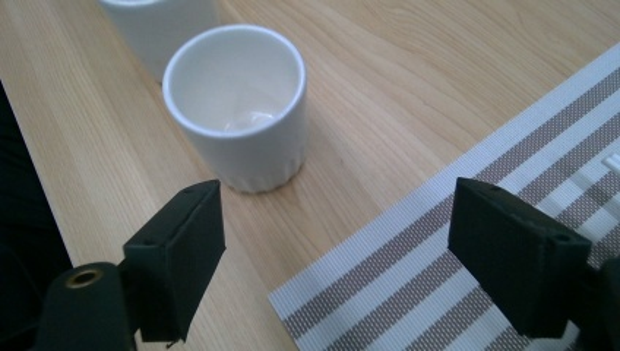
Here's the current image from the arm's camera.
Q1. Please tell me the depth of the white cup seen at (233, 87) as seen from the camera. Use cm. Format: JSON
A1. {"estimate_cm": 17.7}

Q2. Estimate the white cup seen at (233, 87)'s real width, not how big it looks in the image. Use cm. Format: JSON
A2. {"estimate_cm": 5.7}

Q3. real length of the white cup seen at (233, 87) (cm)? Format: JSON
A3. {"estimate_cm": 8.2}

